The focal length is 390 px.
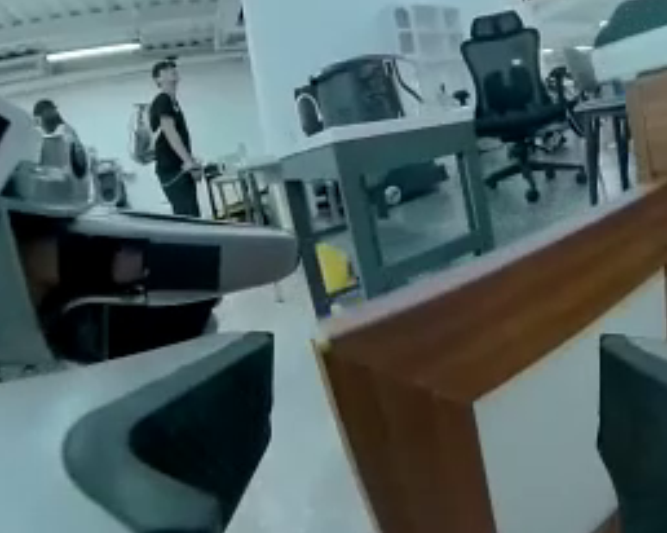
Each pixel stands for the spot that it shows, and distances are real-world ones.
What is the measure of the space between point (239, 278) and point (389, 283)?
740mm

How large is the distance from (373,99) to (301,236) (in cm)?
130.4

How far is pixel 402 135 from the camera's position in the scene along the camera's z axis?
0.83m

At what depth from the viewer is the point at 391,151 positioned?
833 millimetres

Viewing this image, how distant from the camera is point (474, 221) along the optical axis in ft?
3.15

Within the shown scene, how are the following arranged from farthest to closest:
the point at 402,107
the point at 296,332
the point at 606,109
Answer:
the point at 402,107 > the point at 296,332 > the point at 606,109

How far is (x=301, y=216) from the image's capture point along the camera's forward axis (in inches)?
57.54

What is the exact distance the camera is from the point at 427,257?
0.94 metres

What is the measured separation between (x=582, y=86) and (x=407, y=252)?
5.165 feet

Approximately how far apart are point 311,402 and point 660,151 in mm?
1250

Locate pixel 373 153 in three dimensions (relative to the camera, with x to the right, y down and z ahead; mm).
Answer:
(82, -241, 822)

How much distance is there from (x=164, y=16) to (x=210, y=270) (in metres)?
4.69

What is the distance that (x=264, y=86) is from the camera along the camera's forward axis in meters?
2.58

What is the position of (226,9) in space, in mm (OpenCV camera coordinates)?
(-1300, -2625, 3604)

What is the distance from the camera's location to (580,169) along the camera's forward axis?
1713mm

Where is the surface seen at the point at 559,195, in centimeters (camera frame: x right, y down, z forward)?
(106.9, -29.3, 162.6)

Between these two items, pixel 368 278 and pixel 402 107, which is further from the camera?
pixel 402 107

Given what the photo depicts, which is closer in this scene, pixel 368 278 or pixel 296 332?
pixel 368 278

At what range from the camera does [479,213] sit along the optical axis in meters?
0.96

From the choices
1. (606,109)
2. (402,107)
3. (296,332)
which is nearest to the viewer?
(606,109)

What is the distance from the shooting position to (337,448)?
1.05 metres

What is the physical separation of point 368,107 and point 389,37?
1.63 meters
